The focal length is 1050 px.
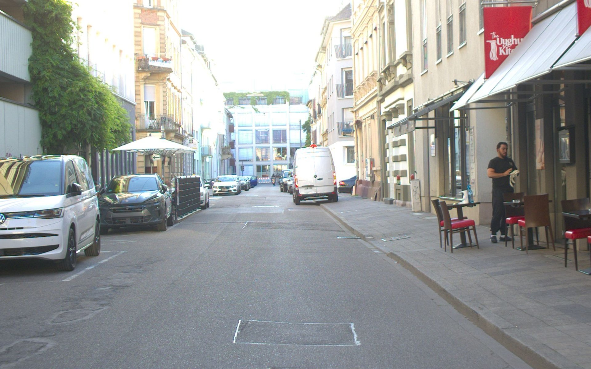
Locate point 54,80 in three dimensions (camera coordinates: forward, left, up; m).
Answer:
(32.29, 7.31, 3.06)

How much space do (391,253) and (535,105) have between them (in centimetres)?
382

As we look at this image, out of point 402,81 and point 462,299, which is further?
point 402,81

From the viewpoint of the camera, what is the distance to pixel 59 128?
32.9m

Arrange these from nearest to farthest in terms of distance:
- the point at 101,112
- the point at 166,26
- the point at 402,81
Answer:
the point at 101,112 < the point at 402,81 < the point at 166,26

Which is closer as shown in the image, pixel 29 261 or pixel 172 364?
pixel 172 364

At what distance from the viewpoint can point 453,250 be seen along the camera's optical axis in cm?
1794

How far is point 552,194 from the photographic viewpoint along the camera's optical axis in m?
17.2

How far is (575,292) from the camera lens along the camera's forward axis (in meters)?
11.8

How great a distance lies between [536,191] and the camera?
1891 cm

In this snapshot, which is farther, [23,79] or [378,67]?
[378,67]

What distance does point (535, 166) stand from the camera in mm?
18921

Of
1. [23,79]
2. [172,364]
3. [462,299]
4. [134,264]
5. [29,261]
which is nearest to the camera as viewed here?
[172,364]

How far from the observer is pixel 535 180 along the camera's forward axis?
18928mm

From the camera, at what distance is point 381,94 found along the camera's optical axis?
152ft

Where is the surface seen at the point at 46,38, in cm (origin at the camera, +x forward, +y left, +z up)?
(3263, 764, 436)

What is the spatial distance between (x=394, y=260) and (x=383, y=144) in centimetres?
2972

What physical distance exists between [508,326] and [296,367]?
2.55 meters

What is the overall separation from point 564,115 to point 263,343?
30.4 ft

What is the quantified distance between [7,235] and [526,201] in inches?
324

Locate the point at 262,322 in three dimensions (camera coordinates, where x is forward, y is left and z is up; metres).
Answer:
(10.71, 0.31, -1.43)

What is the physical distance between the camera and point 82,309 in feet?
38.9

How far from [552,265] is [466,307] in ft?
9.99
